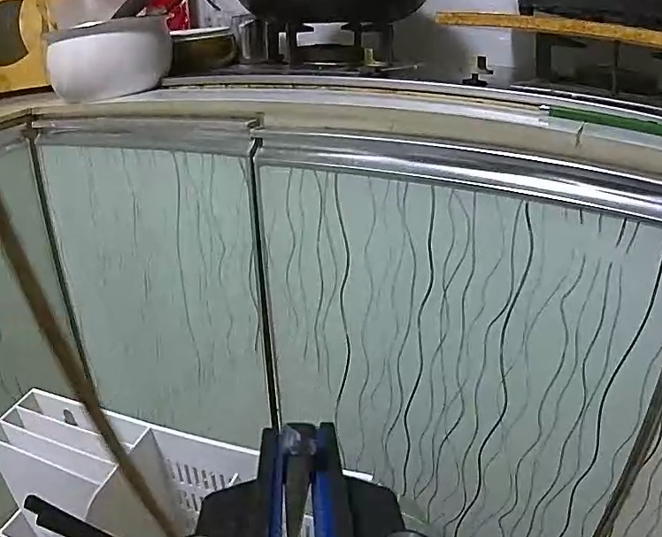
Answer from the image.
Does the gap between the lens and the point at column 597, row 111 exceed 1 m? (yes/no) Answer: No.
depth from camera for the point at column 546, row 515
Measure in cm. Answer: 54.6 cm.
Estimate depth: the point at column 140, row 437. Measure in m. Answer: 0.299 m.
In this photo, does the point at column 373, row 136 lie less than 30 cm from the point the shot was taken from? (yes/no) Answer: No.
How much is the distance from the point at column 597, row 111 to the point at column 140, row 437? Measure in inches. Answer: 18.6 in.
